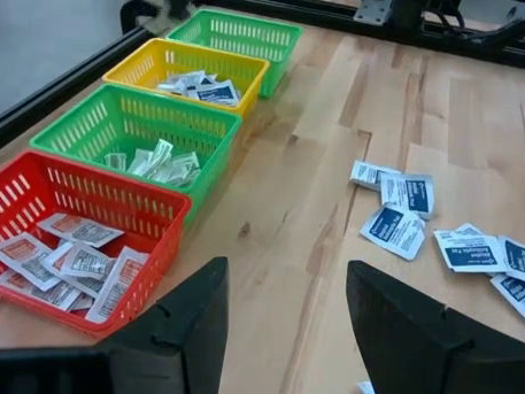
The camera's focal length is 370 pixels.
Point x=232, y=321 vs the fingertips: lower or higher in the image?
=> Lower.
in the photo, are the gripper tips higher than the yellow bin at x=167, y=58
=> No.
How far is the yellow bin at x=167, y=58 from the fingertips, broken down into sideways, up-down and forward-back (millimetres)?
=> 124 mm to the left, 76 mm up, 396 mm forward.
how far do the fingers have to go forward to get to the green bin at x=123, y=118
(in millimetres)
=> 304 mm.
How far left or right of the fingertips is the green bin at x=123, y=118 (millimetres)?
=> 153 mm to the left.
